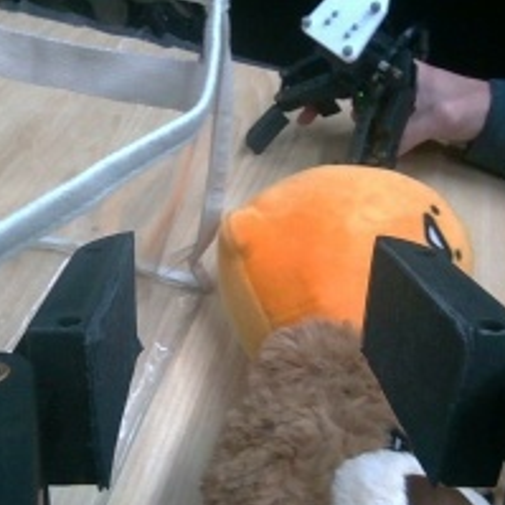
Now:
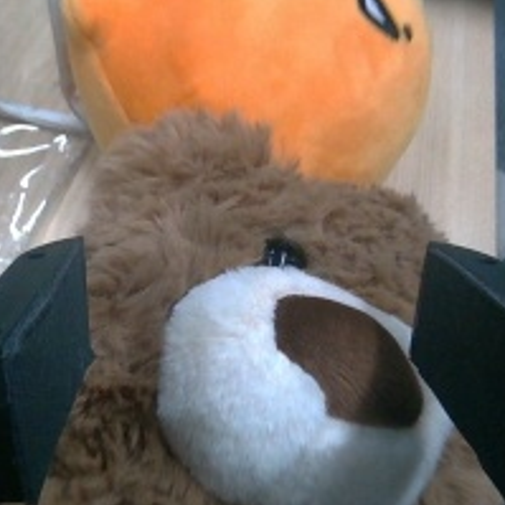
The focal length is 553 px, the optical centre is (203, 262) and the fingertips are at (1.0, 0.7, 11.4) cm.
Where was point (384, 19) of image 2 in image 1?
[442, 246]
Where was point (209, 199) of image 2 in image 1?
[345, 395]
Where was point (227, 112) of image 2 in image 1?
[344, 322]
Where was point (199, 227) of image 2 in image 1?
[345, 418]
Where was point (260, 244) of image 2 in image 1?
[386, 435]
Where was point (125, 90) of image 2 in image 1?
[263, 290]
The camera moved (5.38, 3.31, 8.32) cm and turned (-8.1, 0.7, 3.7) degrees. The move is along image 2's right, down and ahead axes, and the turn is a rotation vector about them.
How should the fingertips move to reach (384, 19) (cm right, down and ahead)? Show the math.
In image 1: (442, 246)
Lens distortion: small
With the camera's turn undone = (442, 246) rotated by (8.1, -0.7, -3.7) degrees = (434, 152)
Disparity in y = 152 - 19 = 133 px
Pixels from centre = 152 - 262 = -110 px
Depth = (focal length * move down - pixels from centre * move ahead) / disparity = (553 * 3.31 - (-110) * 8.32) / 133 = (1830.43 - (-915.2)) / 133 = 2745.63 / 133 = 20.6 cm
Right of the camera: about 6.8 cm
Down from the camera: about -9.2 cm
From the fingertips = (right, down, depth) - fingertips = (6.8, -9.2, 20.6) - (1.0, 0.7, 11.4) = (5.8, -9.9, 9.2) cm
Is that point where the fingertips would close? no
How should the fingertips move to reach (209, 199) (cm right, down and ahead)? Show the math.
In image 1: (345, 395)
Lens distortion: small
With the camera's turn undone = (345, 395) rotated by (8.1, -0.7, -3.7) degrees = (340, 305)
Disparity in x = 340 - 209 = 131 px
Pixels from centre = 340 - 203 = 137 px
Depth = (focal length * move right - pixels from centre * move ahead) / disparity = (553 * 5.38 - 137 * 8.32) / 131 = (2975.14 - 1139.84) / 131 = 1835.3 / 131 = 14.0 cm
Right of the camera = (x - centre x) * depth / focal length = (209 - 203) * 14.0 / 553 = 0.2 cm
Down from the camera = (y - centre y) * depth / focal length = (199 - 262) * 14.0 / 553 = -1.6 cm
From the fingertips = (right, down, depth) - fingertips = (0.2, -1.6, 14.0) - (1.0, 0.7, 11.4) = (-0.8, -2.3, 2.6) cm
Is that point where the fingertips would close? no
